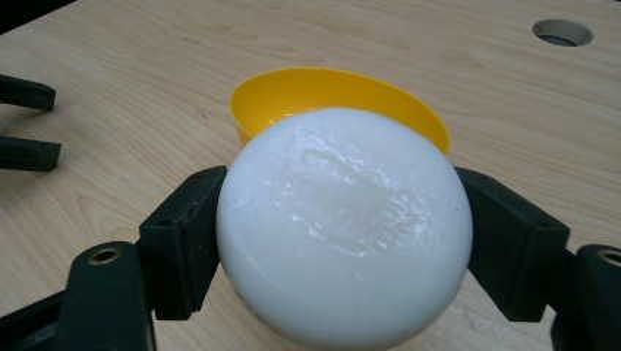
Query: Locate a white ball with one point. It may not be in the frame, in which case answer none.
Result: (341, 227)
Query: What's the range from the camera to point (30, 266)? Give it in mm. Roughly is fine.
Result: 195
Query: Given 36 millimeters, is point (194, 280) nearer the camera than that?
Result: no
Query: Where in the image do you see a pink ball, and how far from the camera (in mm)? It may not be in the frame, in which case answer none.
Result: none
